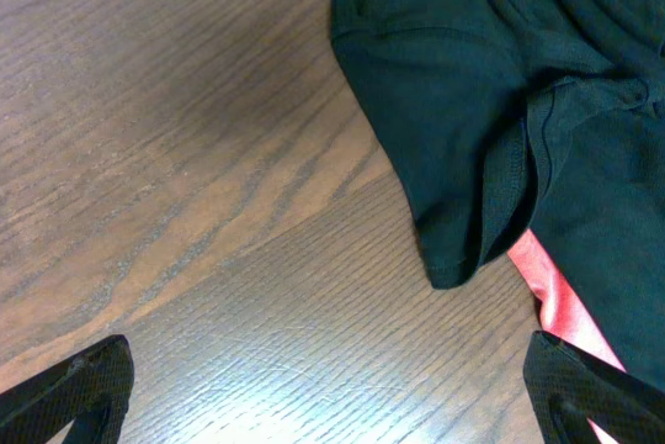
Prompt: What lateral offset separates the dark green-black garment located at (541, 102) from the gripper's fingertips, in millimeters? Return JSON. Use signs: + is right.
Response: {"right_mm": 127}

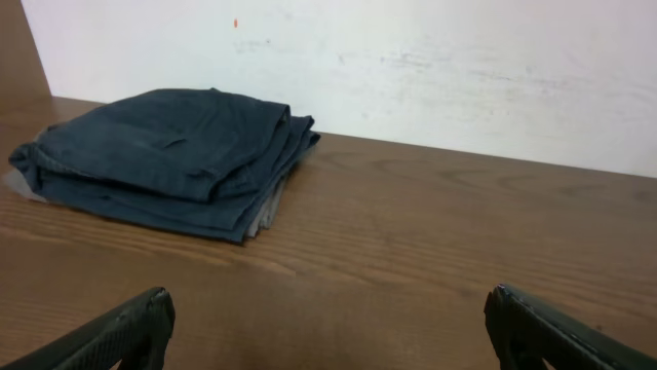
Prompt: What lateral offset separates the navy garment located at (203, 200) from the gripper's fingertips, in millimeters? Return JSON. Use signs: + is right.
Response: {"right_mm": -130}

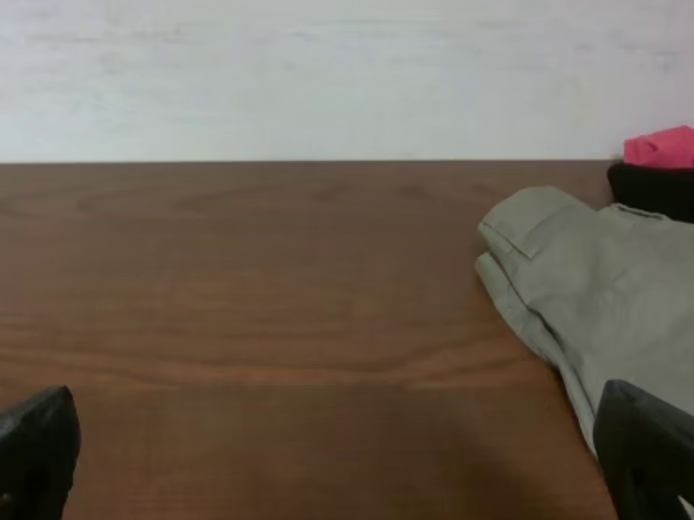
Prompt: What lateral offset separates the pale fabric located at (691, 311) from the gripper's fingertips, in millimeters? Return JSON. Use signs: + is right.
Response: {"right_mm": 216}

